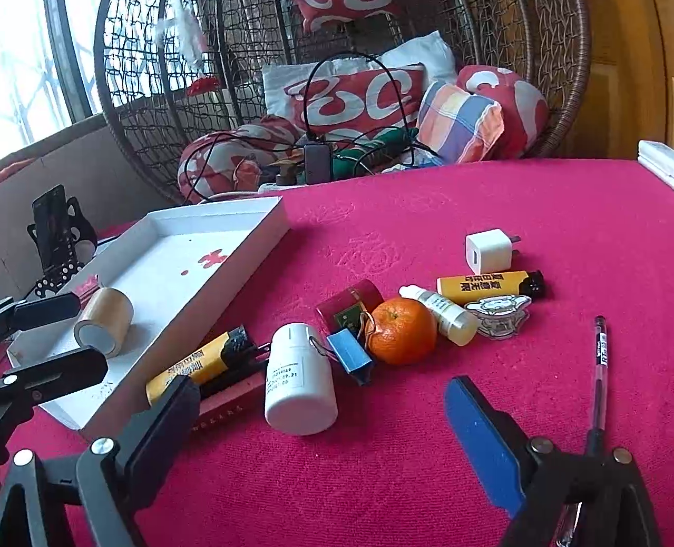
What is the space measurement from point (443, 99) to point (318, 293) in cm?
48.8

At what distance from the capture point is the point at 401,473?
130 mm

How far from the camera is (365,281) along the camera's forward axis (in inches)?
8.35

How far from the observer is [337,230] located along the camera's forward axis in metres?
0.337

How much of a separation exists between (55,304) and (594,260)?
1.349ft

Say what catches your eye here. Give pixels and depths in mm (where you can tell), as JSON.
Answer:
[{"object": "wicker hanging chair", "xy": [563, 62]}, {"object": "pen", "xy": [599, 373]}, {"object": "yellow lighter", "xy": [199, 362], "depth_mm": 176}, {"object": "blue binder clip", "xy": [352, 354], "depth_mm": 176}, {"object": "phone stand", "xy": [84, 229], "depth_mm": 415}, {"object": "charger cube", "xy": [489, 249], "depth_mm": 215}]

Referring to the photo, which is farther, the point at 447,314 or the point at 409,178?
the point at 409,178

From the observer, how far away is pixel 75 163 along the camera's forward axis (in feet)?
1.786

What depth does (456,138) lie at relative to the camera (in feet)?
1.458

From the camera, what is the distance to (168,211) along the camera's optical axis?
1.362 ft

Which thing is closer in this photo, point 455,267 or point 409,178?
point 455,267

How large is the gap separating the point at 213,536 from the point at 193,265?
287 mm

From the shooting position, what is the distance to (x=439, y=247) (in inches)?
10.70

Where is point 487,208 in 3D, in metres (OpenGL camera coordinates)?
(0.156, 0.068, -0.307)

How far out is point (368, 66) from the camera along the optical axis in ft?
2.762

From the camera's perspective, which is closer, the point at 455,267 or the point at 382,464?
the point at 382,464

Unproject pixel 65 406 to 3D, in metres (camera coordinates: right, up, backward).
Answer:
(-0.243, -0.118, -0.196)

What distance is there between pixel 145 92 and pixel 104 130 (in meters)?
0.163
